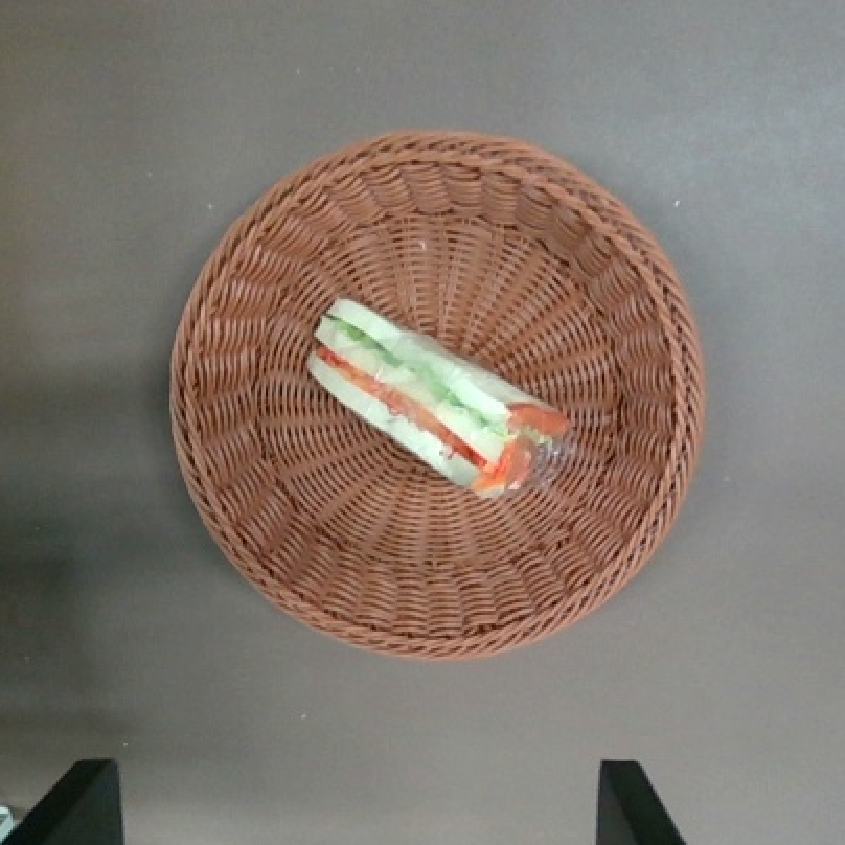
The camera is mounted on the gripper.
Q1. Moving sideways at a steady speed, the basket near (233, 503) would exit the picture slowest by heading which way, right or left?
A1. Right

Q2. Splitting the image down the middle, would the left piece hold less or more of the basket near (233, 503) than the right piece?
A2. More

